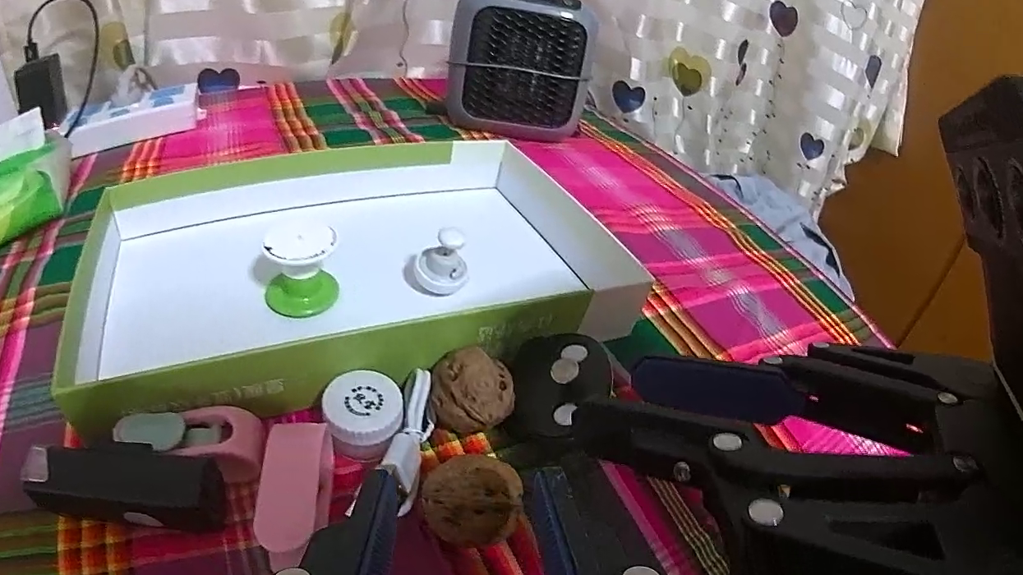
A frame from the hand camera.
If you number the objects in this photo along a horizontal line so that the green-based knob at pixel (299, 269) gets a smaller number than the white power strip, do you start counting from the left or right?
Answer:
Right
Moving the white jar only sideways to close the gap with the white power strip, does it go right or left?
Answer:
Left
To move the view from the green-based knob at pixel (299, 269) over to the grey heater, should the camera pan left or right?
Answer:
Right
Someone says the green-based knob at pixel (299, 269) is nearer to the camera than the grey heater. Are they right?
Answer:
Yes
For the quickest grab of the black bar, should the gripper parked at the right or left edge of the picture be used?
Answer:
Left
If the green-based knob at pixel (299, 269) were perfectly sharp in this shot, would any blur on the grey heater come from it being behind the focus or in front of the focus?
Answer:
Behind the focus
